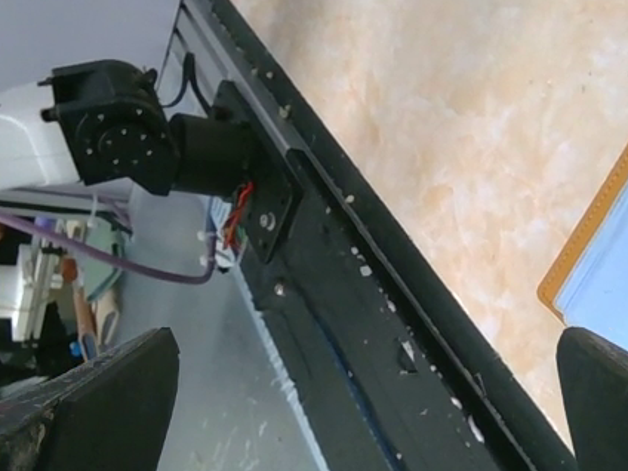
Q: Let me know the depth of the spot at x=239, y=58. Give it in centimeters.
A: 61.6 centimetres.
Q: Let me know the depth of the spot at x=575, y=310. Give it in centimeters.
A: 24.4 centimetres.
Q: Let me know the depth of the spot at x=399, y=5. Give it in centimeters.
A: 38.5 centimetres.
